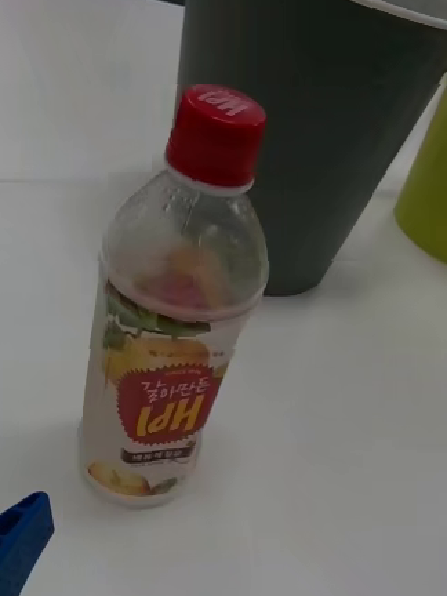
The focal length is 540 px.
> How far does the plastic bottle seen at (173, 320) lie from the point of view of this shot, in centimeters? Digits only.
20.4
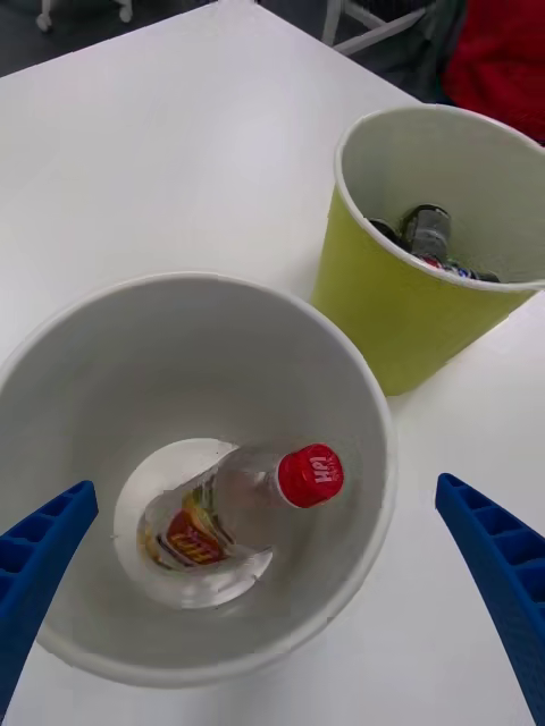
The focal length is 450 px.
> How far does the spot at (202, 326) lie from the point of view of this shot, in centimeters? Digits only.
30.2
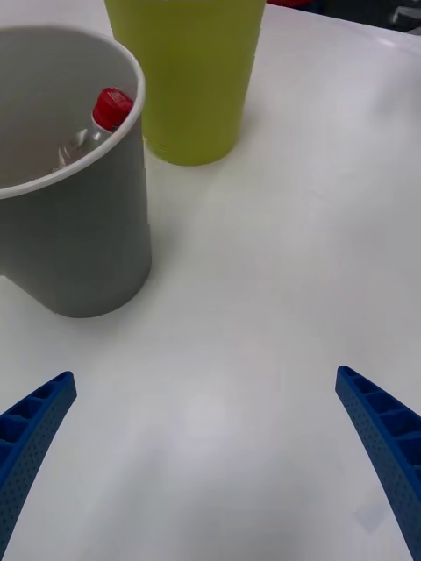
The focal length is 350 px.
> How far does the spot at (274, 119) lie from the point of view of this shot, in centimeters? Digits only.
58.3
